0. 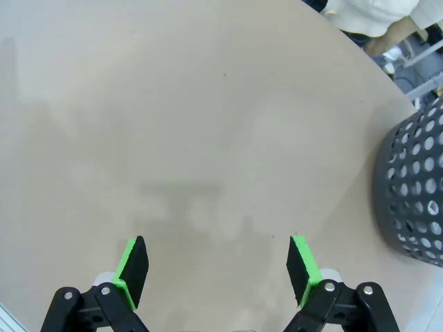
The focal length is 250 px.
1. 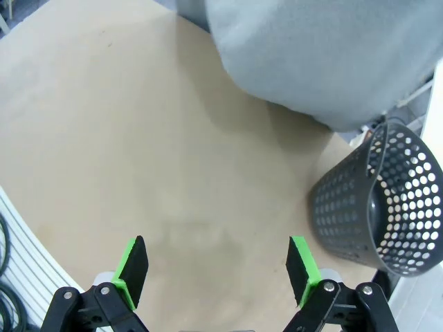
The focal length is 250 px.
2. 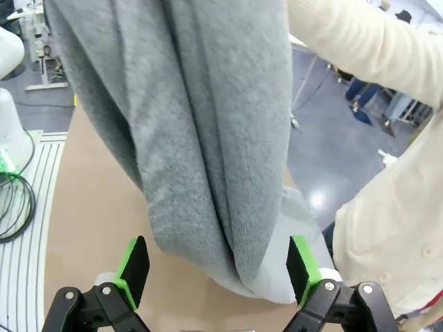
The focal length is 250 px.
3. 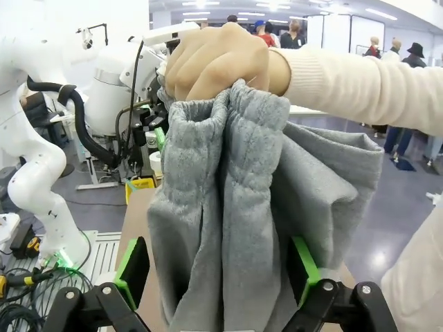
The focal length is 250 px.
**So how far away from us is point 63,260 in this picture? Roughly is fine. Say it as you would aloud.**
Sixty-eight centimetres

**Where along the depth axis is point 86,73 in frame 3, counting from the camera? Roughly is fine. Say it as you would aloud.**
Three hundred twenty-nine centimetres

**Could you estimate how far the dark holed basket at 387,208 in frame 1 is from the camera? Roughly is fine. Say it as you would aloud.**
Forty-eight centimetres

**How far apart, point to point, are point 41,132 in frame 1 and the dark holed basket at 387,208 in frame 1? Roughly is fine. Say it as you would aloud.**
Seventy-eight centimetres

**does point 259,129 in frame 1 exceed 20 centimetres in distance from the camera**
Yes

